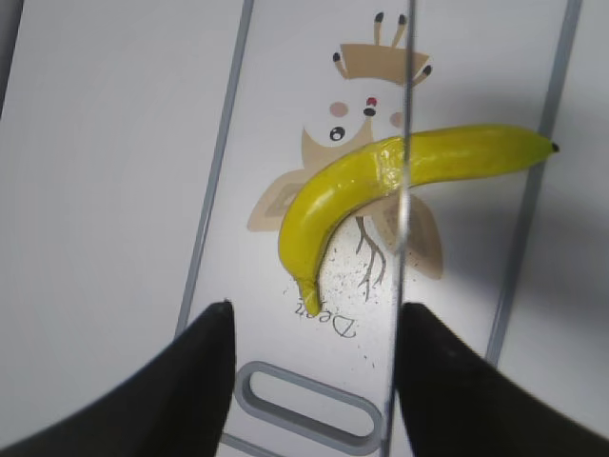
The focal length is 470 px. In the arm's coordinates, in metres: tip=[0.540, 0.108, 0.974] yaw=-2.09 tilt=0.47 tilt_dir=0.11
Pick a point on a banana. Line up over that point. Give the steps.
Banana: pixel (470, 151)
Where the gripper would land: (397, 269)
Gap right in the image: about 0.044 m
Gap up in the image: about 0.072 m
Image right, in the arm's axes = (cos(yaw), sin(yaw)) = (cos(-2.09), sin(-2.09)) = (-0.496, -0.868)
Image up, in the arm's axes = (-sin(yaw), cos(yaw)) = (0.868, -0.496)
Move = gap right * image right + gap up * image up = 0.044 * (-0.496, -0.868) + 0.072 * (0.868, -0.496) = (0.041, -0.074) m
Target = tip + move = (0.540, 0.108) + (0.041, -0.074) = (0.581, 0.034) m
Distance to move = sqrt(0.041^2 + (-0.074)^2) = 0.085 m
Lined up before the move (within 0.02 m)? 0.085 >= 0.02, so no
